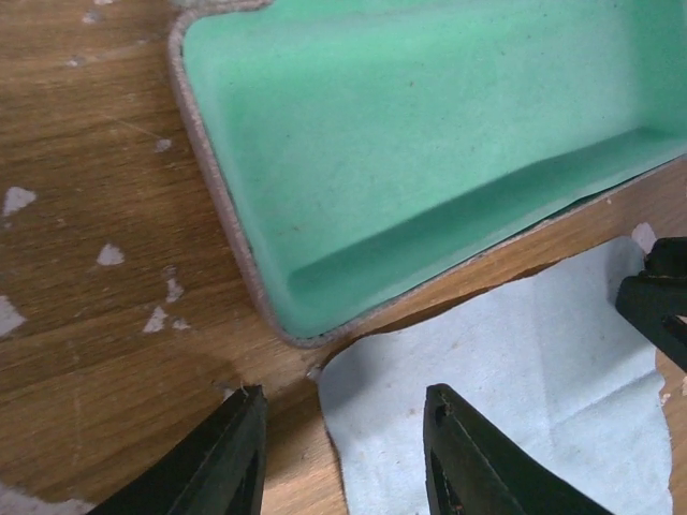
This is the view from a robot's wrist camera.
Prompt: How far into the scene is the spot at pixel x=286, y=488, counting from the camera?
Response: It's about 10.2 centimetres away.

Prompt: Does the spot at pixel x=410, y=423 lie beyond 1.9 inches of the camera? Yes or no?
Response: Yes

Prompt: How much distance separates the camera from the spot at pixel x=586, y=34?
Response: I'd say 13.5 centimetres.

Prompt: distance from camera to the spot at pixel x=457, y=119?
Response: 11.5 centimetres or so.

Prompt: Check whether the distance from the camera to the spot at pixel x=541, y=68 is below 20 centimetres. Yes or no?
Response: Yes

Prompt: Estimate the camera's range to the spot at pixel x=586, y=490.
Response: Maybe 15.1 centimetres.

